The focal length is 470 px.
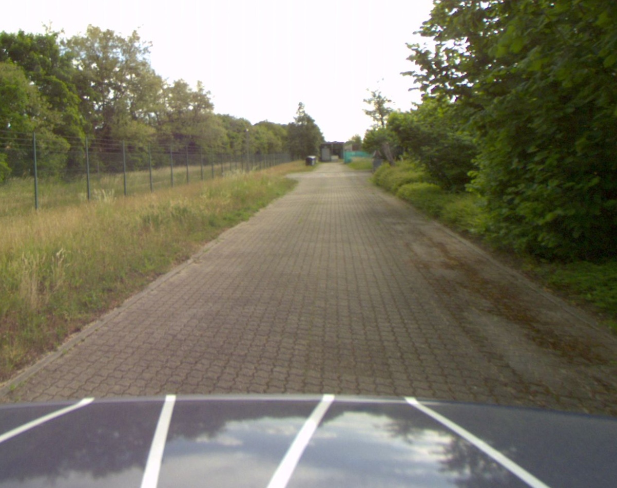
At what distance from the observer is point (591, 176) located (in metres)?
5.71

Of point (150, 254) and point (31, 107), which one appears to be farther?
point (31, 107)

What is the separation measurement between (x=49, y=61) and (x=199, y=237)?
29.5m

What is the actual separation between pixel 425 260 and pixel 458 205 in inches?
131

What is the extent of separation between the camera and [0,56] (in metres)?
28.7

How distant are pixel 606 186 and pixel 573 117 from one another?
2.53 ft

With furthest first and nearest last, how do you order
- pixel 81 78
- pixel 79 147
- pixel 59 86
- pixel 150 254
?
pixel 81 78 → pixel 79 147 → pixel 59 86 → pixel 150 254

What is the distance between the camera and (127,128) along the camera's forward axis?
3857 centimetres

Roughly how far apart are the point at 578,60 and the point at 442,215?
7402 millimetres

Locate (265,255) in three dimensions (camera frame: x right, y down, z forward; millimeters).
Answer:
(-810, 207, 8388)

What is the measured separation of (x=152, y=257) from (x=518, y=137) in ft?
17.3

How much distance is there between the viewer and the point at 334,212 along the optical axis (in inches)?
573

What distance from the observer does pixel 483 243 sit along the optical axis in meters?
8.90

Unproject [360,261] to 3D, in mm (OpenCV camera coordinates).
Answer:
(694, 240, 8035)

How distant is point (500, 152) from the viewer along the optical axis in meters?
6.89

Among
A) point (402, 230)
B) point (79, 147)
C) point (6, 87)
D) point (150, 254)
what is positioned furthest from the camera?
point (79, 147)

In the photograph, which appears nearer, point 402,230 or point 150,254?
point 150,254

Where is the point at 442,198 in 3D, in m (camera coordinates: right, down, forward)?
(3.22, -1.25, 13.54)

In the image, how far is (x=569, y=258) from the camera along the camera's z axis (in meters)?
6.20

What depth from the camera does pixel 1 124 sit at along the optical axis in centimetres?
2469

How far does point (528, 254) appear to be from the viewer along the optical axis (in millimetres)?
6815

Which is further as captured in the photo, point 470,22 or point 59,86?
point 59,86

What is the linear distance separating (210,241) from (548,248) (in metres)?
5.46
